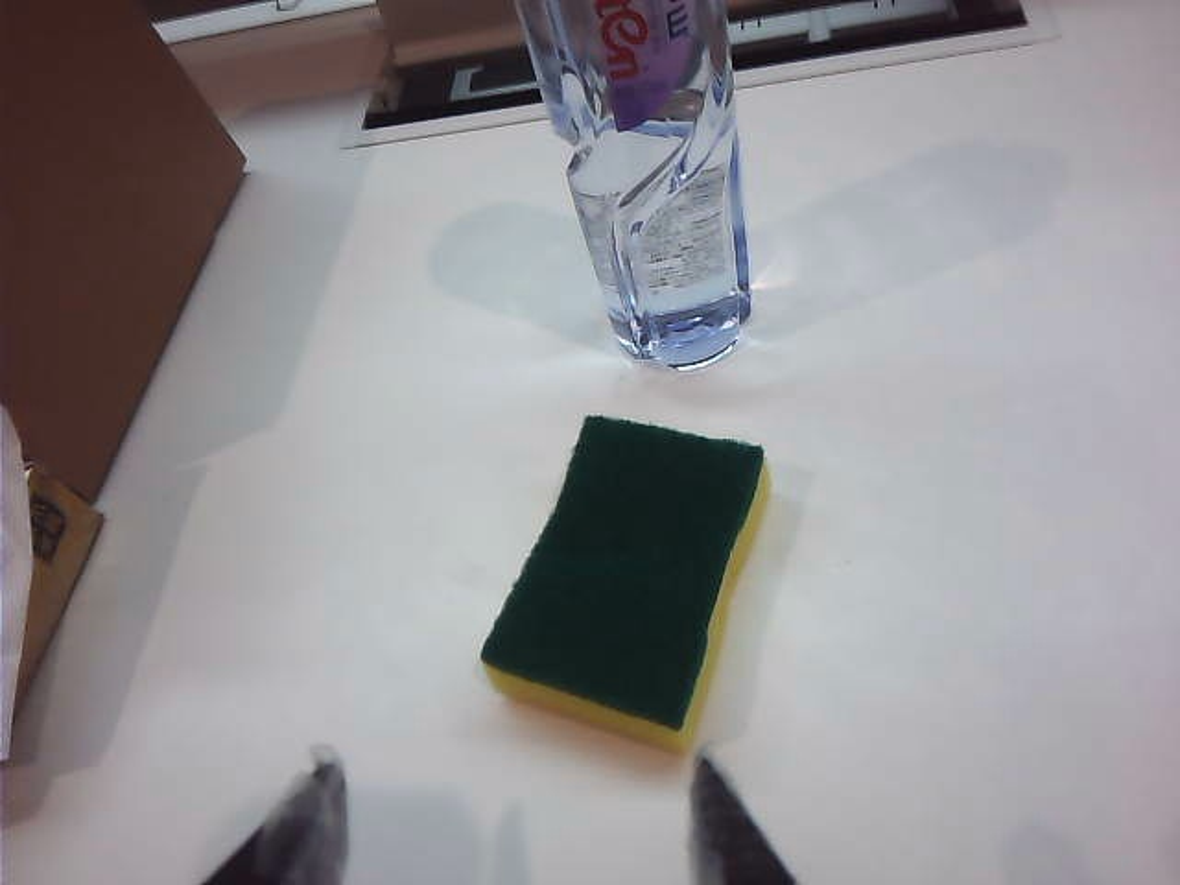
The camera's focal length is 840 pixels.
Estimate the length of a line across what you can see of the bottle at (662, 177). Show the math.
Real size ~ 5.8 cm
Endpoints: (570, 187), (739, 170)
Size in the image = sqrt((739 - 570)**2 + (187 - 170)**2) = 170 px
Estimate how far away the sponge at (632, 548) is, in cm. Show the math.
Real size ~ 10.2 cm
Endpoints: (580, 718), (669, 431)
Size in the image = sqrt((669 - 580)**2 + (718 - 431)**2) = 300 px
Distance = focal length * real size / size in the image = 840 * 10.2 / 300 = 28.6 cm
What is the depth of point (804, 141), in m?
0.415
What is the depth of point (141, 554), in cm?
35.8
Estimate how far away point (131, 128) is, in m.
0.409
